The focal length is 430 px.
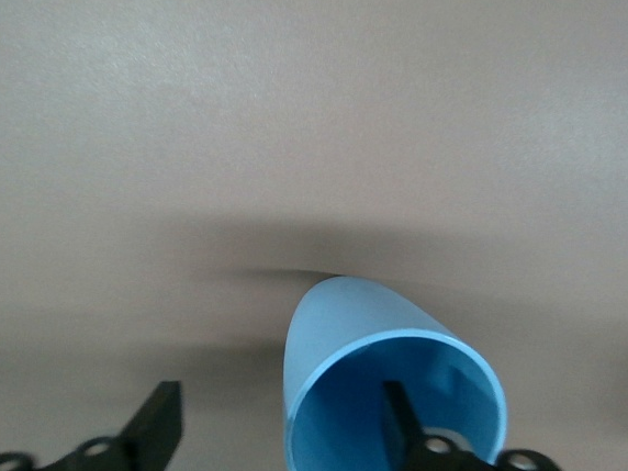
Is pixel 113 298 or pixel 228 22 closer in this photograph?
pixel 228 22

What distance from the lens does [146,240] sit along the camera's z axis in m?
0.223

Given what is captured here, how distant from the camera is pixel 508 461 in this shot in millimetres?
102

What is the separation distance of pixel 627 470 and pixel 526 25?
0.316 m

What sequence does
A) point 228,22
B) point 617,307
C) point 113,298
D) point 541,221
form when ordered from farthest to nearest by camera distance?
point 617,307 > point 541,221 > point 113,298 > point 228,22

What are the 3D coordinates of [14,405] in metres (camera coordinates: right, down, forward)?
(-0.166, 0.095, 0.232)

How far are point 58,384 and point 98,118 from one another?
0.148 meters

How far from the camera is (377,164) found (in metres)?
0.232

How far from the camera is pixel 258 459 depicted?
26.3 cm

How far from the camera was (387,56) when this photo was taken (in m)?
0.220

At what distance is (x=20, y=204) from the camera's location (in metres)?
0.209

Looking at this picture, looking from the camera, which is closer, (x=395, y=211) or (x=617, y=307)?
(x=395, y=211)

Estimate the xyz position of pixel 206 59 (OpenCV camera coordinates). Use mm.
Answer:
(-53, -86, 207)

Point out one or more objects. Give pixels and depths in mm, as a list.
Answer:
- smooth plastic blue cup [339,429]: 198 mm

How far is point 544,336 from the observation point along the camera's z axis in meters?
0.273

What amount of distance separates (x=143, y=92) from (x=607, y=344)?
0.321 meters

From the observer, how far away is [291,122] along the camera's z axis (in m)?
0.220

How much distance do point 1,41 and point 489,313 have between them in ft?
0.970
